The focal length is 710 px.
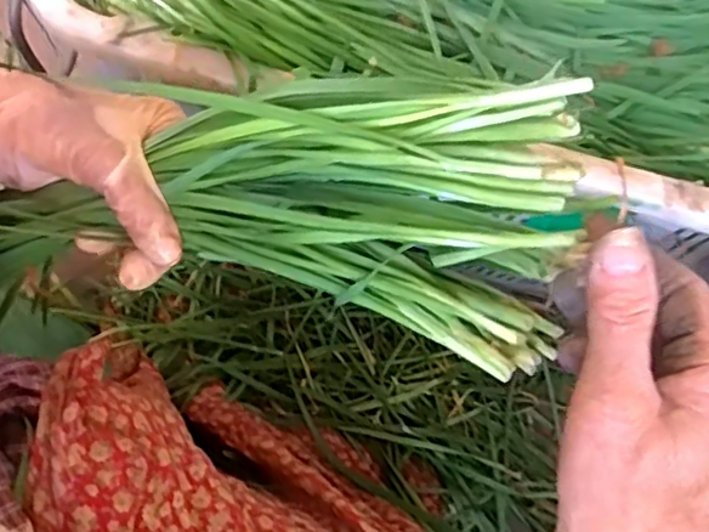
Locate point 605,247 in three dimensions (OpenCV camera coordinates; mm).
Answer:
(81, -6, 243)

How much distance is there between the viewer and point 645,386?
23.3 centimetres

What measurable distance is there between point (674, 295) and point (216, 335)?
0.534 m

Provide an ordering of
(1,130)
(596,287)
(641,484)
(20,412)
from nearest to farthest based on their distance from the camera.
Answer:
1. (641,484)
2. (596,287)
3. (1,130)
4. (20,412)

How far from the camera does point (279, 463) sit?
21.13 inches

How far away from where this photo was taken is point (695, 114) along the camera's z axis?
0.535 metres

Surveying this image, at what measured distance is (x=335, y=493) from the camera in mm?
484

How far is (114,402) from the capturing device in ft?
1.297

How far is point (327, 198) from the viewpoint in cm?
30.8

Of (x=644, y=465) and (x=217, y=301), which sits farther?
(x=217, y=301)

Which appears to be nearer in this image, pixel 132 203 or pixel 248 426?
pixel 132 203

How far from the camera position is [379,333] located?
2.569ft

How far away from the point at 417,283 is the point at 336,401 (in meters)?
0.476

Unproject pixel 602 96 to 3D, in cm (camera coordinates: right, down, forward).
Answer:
(18.0, -12.4, 54.8)

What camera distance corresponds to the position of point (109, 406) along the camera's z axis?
0.388 metres

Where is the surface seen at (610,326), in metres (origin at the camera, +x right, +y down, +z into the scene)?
(0.082, 0.020, 0.240)

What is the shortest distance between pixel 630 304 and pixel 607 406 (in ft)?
0.113

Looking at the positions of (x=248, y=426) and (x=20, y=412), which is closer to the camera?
(x=20, y=412)

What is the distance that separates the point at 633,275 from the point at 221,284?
57.3cm

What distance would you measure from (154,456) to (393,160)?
21.2 cm

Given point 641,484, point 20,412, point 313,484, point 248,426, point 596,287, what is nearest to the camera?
point 641,484

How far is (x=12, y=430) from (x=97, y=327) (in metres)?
0.353

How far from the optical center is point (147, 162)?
1.069 feet
